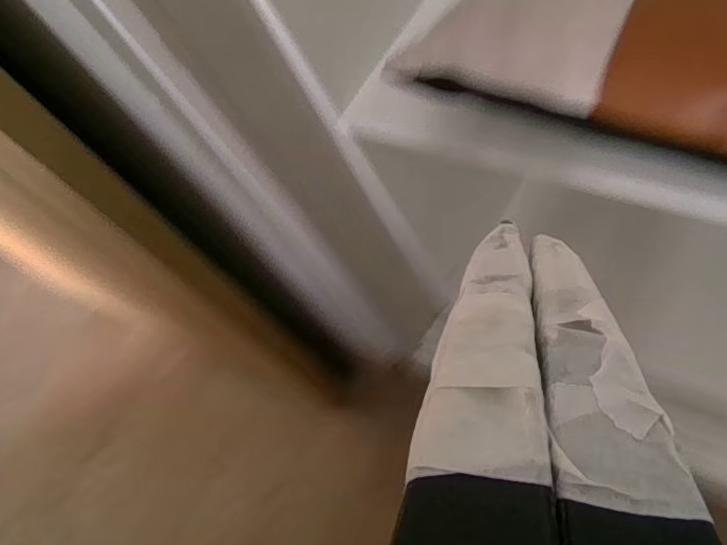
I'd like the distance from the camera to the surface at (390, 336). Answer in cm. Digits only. 103.0
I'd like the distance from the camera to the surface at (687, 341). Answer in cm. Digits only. 93.0
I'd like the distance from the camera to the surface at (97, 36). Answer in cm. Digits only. 63.5
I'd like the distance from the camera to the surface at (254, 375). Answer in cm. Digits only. 130.3
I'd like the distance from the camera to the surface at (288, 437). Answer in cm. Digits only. 120.2
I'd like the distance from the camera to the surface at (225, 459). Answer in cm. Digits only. 123.5
